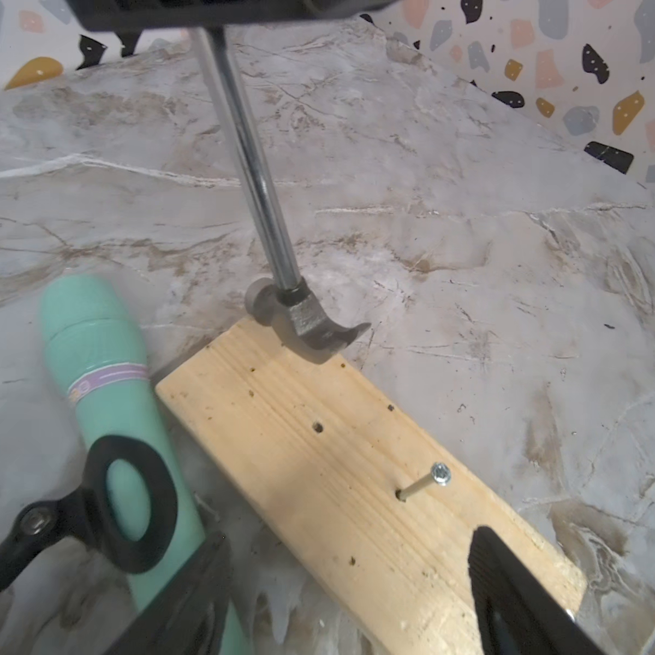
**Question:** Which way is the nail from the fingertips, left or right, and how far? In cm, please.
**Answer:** right: 3.2 centimeters

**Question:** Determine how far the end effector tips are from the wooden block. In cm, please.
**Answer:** 7.7 centimeters

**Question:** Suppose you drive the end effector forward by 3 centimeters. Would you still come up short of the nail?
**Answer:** yes

